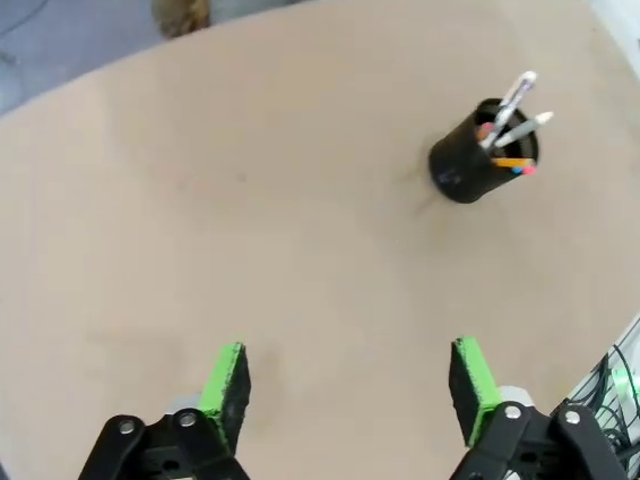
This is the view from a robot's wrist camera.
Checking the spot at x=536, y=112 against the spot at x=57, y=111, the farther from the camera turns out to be the spot at x=536, y=112.
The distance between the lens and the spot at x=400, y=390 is 38.3 centimeters.
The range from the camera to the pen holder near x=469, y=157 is 36.5 centimeters.
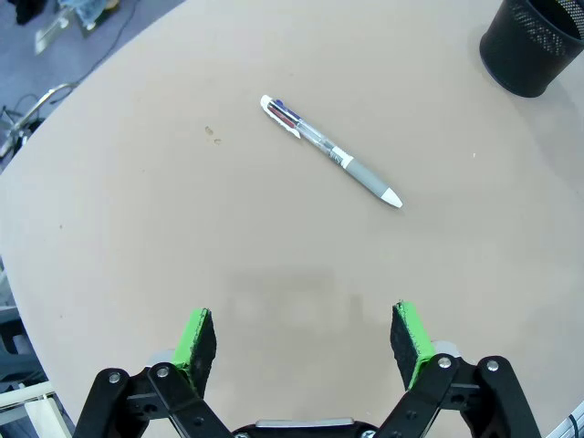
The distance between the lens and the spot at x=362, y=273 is 24.0 centimeters.
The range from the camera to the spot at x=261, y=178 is 25.8 centimeters.
